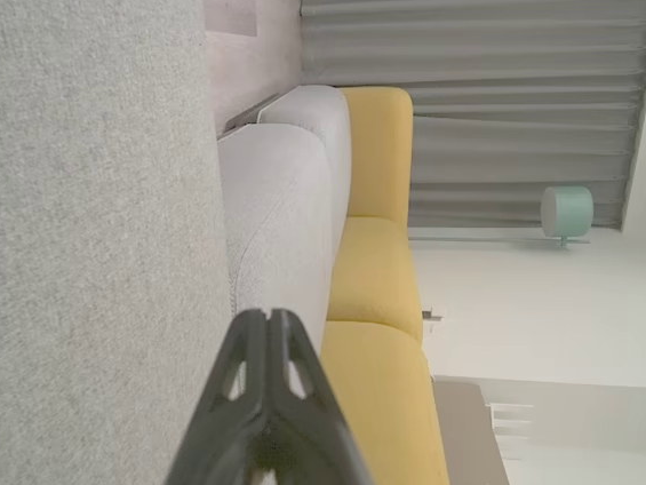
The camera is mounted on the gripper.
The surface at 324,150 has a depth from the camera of 158.9 cm.
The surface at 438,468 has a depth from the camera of 120.3 cm.
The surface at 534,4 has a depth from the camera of 331.4 cm.
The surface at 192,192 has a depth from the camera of 35.0 cm.
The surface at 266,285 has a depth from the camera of 75.7 cm.
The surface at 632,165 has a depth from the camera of 350.0 cm.
